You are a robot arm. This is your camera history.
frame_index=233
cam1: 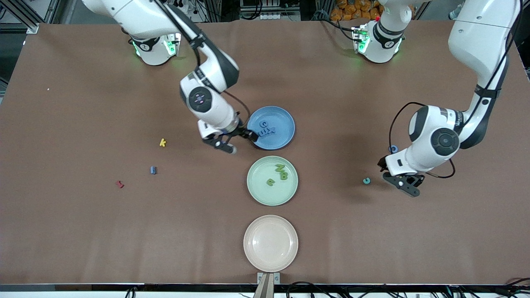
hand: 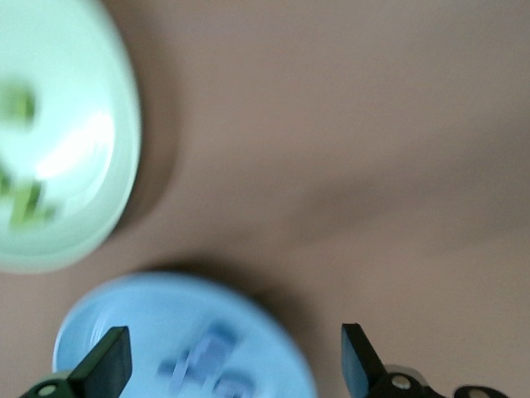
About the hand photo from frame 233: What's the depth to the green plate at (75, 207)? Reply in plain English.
Depth: 24.0 centimeters.
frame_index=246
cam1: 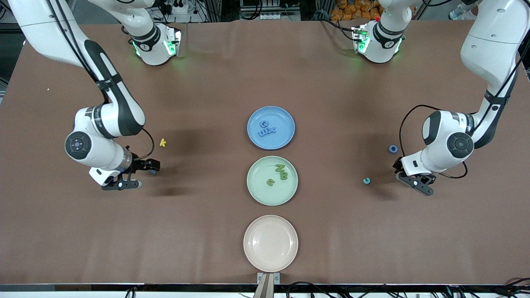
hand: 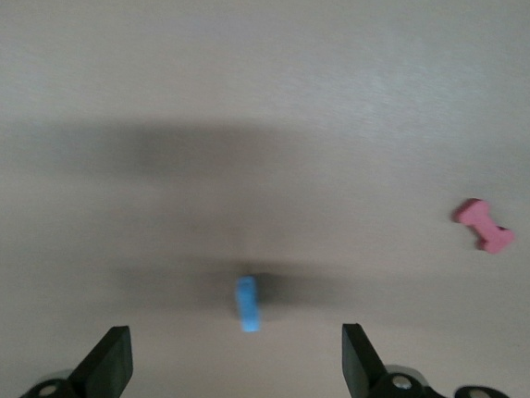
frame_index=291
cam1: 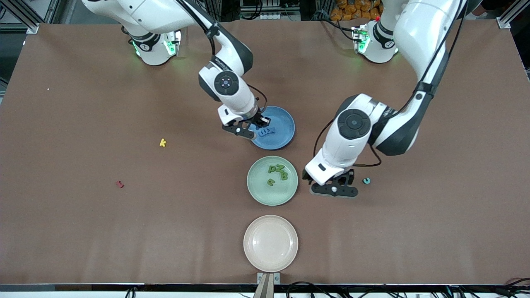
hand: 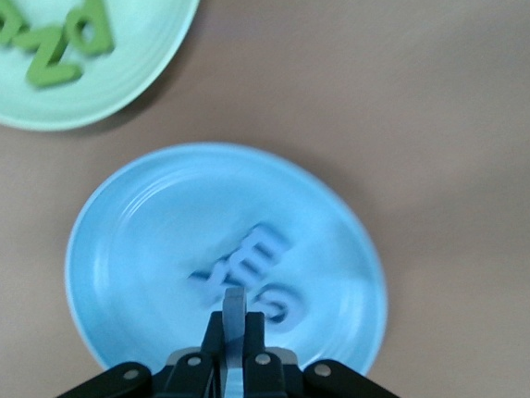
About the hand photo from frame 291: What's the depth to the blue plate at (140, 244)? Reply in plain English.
The blue plate at (140, 244) sits about 23.4 centimeters away.
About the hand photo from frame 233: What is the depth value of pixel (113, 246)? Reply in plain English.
About 26.0 centimeters.
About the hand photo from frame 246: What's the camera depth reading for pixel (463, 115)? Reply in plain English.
20.1 centimeters from the camera.
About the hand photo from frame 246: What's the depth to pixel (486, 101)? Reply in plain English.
Roughly 19.9 centimeters from the viewpoint.
